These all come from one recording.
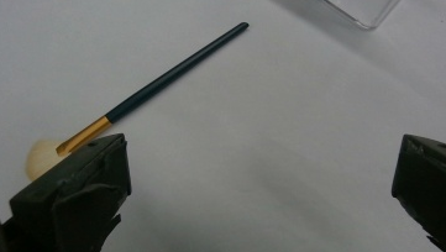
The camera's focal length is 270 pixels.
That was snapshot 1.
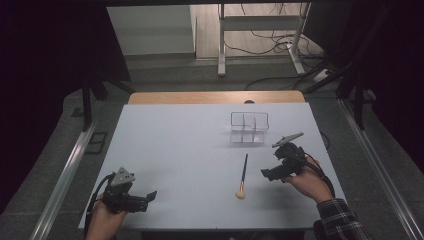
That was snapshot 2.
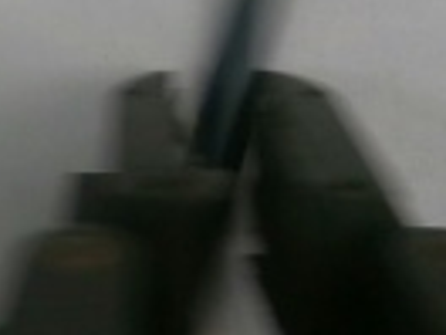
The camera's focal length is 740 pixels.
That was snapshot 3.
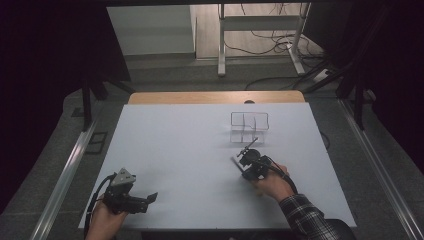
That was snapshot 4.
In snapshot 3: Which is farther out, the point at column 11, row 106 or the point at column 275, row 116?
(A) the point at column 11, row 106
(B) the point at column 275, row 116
(A) the point at column 11, row 106
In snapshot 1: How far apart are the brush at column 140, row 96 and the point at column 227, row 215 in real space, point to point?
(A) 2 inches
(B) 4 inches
(B) 4 inches
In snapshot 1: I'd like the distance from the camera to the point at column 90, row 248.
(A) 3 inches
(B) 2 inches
(A) 3 inches
